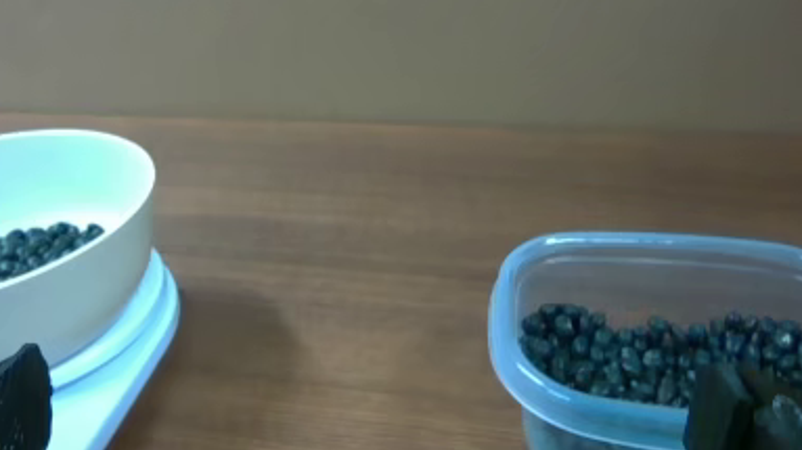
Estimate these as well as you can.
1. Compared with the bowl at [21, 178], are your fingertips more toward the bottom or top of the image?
Bottom.
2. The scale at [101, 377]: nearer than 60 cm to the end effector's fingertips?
Yes.
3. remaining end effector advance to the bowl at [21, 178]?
Roughly 27.9 cm.
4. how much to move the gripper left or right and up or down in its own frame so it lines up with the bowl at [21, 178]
21.2 cm to the left, then 11.3 cm down.
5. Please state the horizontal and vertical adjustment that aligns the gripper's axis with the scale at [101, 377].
13.6 cm to the left, then 16.8 cm down.
